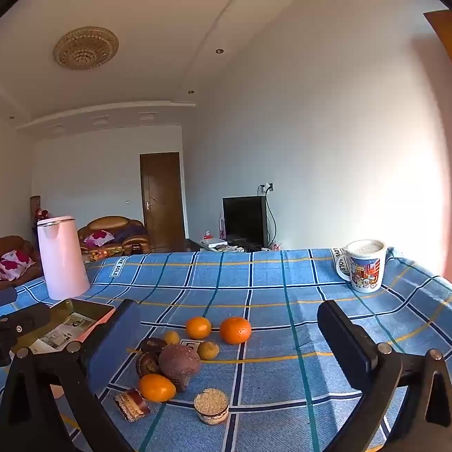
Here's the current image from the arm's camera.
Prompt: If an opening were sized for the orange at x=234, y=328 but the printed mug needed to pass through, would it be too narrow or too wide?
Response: Too narrow

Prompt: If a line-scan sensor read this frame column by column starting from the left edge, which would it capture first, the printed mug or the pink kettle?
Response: The pink kettle

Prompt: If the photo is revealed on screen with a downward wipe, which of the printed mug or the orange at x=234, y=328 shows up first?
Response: The printed mug

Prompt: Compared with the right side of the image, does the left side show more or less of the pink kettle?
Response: More

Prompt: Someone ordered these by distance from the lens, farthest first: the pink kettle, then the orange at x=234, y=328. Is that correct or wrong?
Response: Correct

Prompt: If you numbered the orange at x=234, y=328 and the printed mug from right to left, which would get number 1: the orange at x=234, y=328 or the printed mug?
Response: The printed mug

